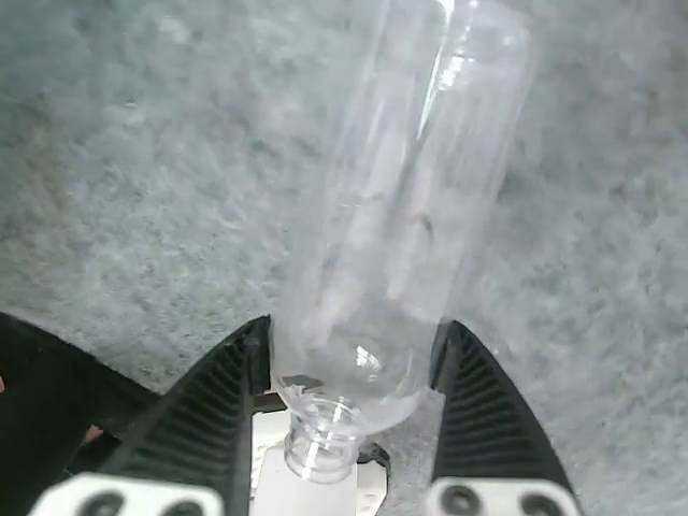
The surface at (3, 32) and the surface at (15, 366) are 13.7 cm apart.
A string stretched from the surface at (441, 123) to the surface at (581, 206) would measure 6.5 cm.
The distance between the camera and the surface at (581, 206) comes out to 16.8 cm.
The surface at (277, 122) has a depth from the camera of 15.4 cm.
